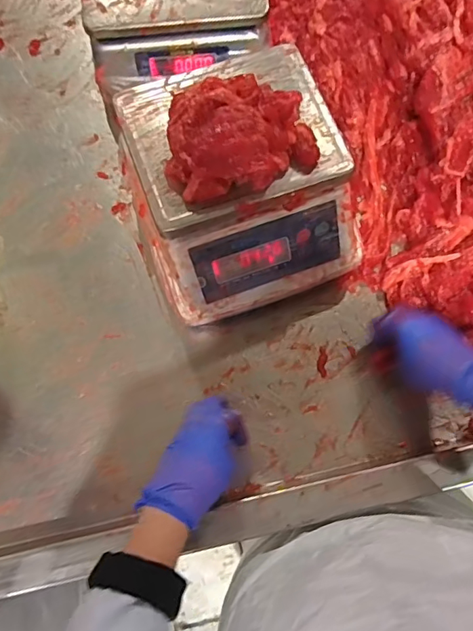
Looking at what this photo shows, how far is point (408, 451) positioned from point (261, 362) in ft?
0.656

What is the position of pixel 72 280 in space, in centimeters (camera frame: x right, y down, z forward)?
(-20.4, -4.3, 62.1)

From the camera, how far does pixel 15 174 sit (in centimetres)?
67.7

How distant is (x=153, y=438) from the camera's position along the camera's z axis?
55.8 centimetres

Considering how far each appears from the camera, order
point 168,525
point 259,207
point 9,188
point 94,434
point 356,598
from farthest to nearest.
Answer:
1. point 9,188
2. point 94,434
3. point 259,207
4. point 168,525
5. point 356,598

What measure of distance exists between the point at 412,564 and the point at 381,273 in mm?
362

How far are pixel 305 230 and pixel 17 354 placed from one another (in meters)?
0.370

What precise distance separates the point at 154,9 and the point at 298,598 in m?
0.633

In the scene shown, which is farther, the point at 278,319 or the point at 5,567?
the point at 278,319

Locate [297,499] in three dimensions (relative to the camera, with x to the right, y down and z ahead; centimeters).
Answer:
(6.4, 19.0, 49.8)

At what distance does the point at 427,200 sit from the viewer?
1.951ft

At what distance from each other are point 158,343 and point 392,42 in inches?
19.62

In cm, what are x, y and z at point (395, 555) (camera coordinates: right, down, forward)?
(11.2, 17.0, 33.5)

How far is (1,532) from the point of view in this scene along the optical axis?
1.750 ft

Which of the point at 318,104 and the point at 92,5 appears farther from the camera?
the point at 92,5

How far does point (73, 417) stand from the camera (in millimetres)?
563

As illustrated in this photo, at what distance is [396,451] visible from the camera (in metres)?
0.547

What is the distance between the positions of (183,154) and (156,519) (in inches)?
13.08

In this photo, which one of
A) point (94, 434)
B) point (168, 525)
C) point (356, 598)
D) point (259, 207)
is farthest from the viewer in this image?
point (94, 434)

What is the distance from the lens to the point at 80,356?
0.584 m

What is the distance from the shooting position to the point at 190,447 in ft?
1.546

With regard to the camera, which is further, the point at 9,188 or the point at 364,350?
the point at 9,188

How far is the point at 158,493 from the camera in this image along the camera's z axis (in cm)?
44.3
